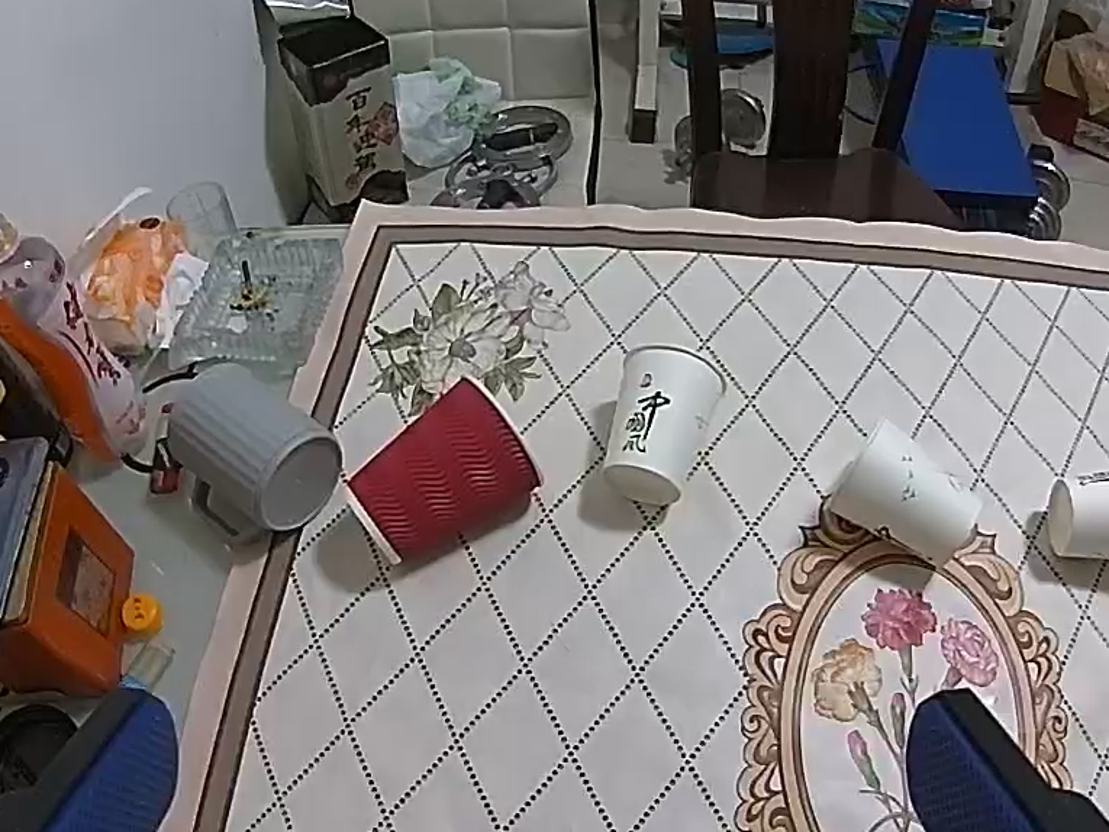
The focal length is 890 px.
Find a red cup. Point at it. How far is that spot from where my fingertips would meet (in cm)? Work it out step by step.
Where the fingertips would meet: pixel (533, 662), depth ≈ 13.1 cm
Red cup: pixel (460, 467), depth ≈ 55.6 cm
Ahead = object depth - fingertip depth = 55.6 - 13.1 = 42.5 cm
Right of the fingertips ≈ -4.7 cm
Down from the fingertips ≈ -1.2 cm
Total distance = √(ahead² + right² + down²) = √(42.5² + (-4.7)² + (-1.2)²) = 42.8 cm
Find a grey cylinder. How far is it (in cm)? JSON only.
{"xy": [258, 461], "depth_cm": 56.0}
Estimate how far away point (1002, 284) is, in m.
0.70
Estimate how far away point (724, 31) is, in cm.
221.4
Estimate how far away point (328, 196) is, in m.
1.23
